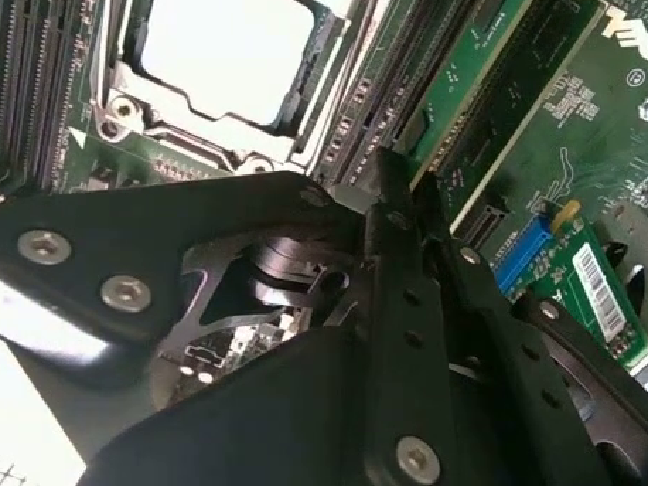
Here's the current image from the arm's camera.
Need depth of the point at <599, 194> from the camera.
The camera is 17.5 cm from the point at <599, 194>.
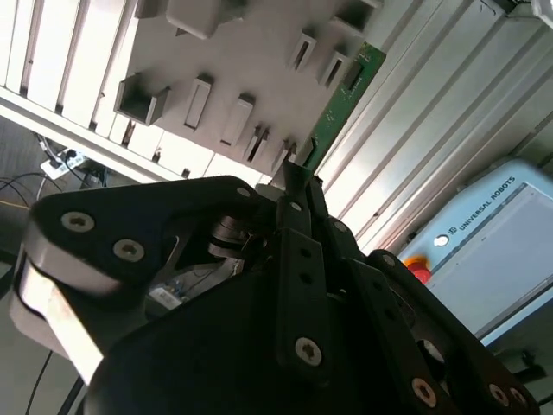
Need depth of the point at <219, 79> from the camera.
The camera is 35.8 cm from the point at <219, 79>.
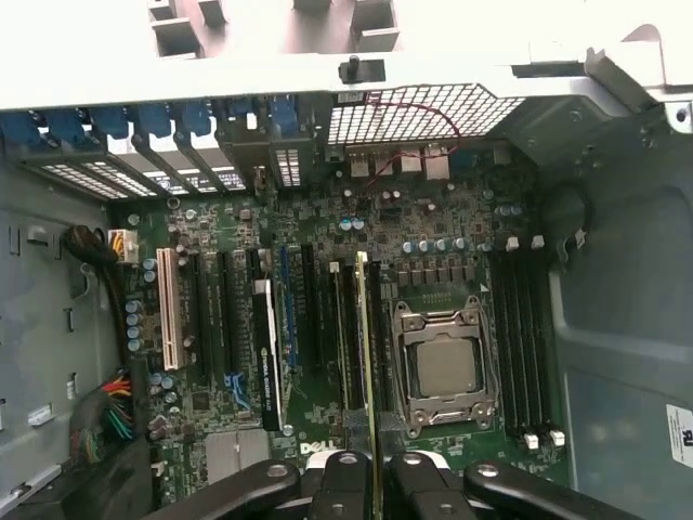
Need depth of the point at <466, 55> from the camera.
The camera is 18.4 cm from the point at <466, 55>.
